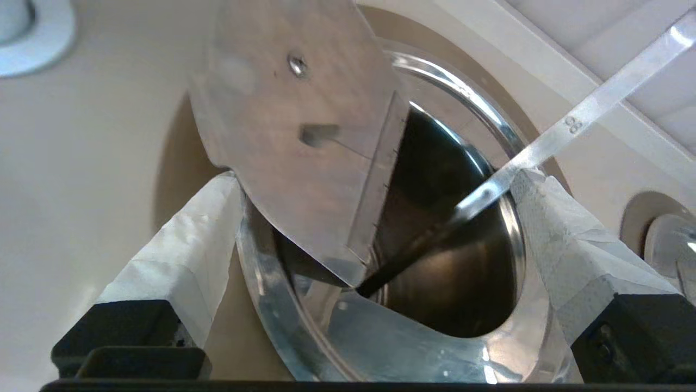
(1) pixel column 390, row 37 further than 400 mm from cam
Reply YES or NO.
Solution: NO
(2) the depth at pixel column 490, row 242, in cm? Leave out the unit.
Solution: 24.5
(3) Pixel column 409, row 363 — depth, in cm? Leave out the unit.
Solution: 17.1
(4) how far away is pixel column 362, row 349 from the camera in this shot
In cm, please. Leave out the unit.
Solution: 16.2
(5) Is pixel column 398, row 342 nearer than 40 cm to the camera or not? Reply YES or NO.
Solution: YES
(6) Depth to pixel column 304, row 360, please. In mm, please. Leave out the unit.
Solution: 149
